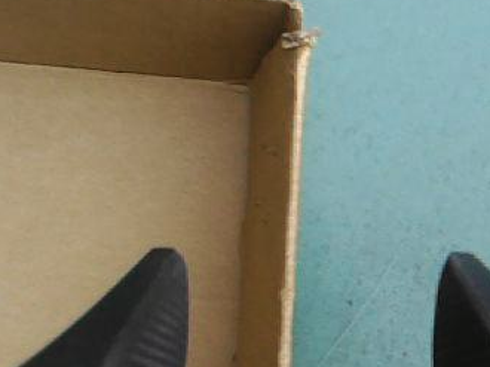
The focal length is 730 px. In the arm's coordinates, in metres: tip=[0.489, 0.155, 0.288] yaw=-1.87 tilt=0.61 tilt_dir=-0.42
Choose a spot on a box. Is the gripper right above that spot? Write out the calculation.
Box: pixel (43, 125)
Spot straight below the gripper: (268, 295)
Error right in the image ≈ -0.097 m
Error up in the image ≈ 0.068 m
Image right, in the arm's axes = (cos(yaw), sin(yaw)) = (cos(-1.87), sin(-1.87)) = (-0.295, -0.956)
Image up, in the arm's axes = (-sin(yaw), cos(yaw)) = (0.956, -0.295)
Move = error right × image right + error up × image up = -0.097 × (-0.295, -0.956) + 0.068 × (0.956, -0.295) = (0.094, 0.073) m
Goal = tip + move = (0.489, 0.155) + (0.094, 0.073) = (0.583, 0.228) m
Distance to move = √(0.094² + 0.073²) = 0.119 m
Lined up (within 0.02 m)? 0.119 ≥ 0.02, so no
